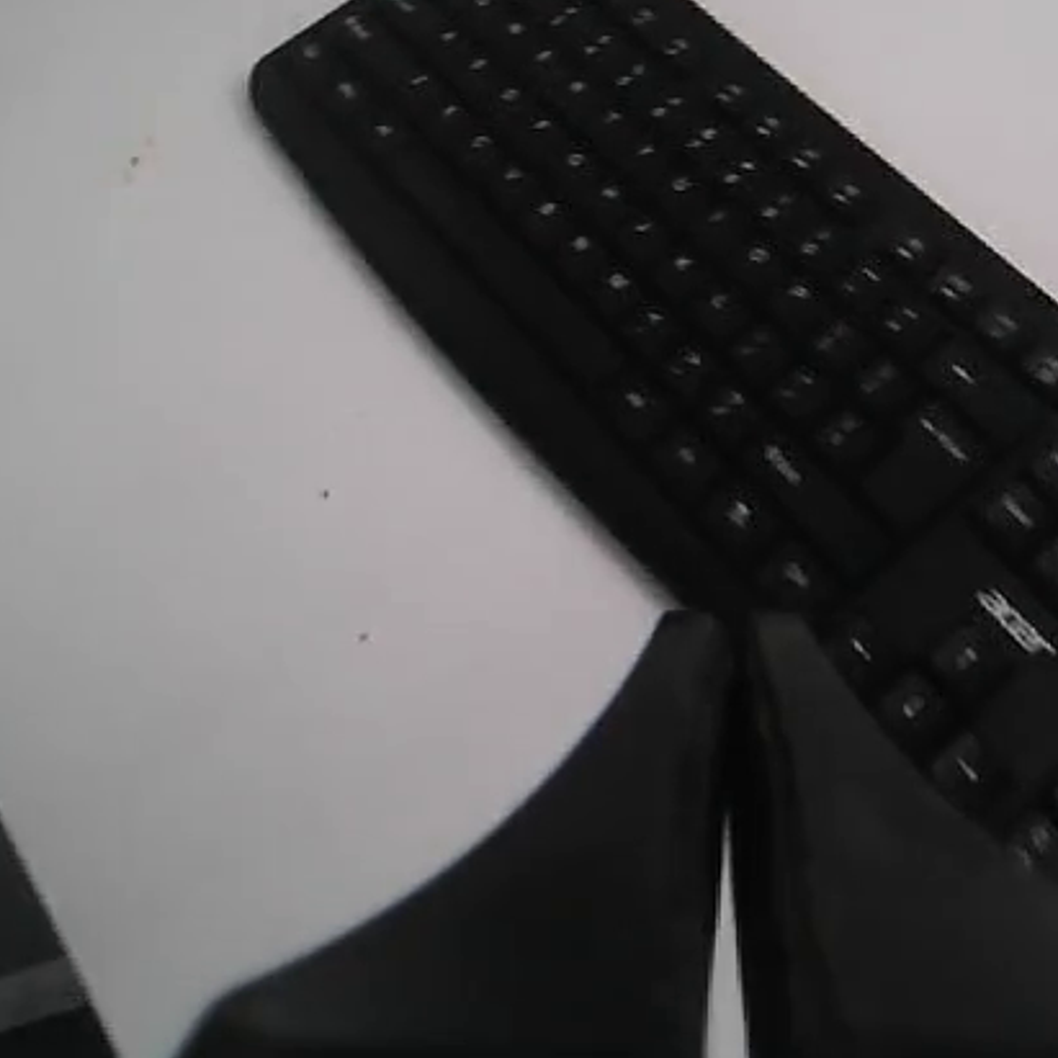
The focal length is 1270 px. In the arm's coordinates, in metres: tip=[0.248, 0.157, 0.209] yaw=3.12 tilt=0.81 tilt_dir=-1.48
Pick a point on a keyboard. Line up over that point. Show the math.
Keyboard: at (809, 400)
Spot straight below the gripper: (803, 930)
Gap right in the picture ~ 0.006 m
Gap up in the picture ~ 0.140 m
Picture right, in the arm's axes = (cos(yaw), sin(yaw)) = (cos(3.12), sin(3.12)) = (-1.000, 0.022)
Picture up, in the arm's axes = (-sin(yaw), cos(yaw)) = (-0.022, -1.000)
Move = gap right * picture right + gap up * picture up = 0.006 * (-1.000, 0.022) + 0.140 * (-0.022, -1.000) = (-0.009, -0.140) m
New position = tip + move = (0.248, 0.157) + (-0.009, -0.140) = (0.239, 0.017) m
Length of the move = sqrt((-0.009)**2 + (-0.140)**2) = 0.140 m
Lined up to begin with (within 0.02 m)? 0.140 >= 0.02, so no
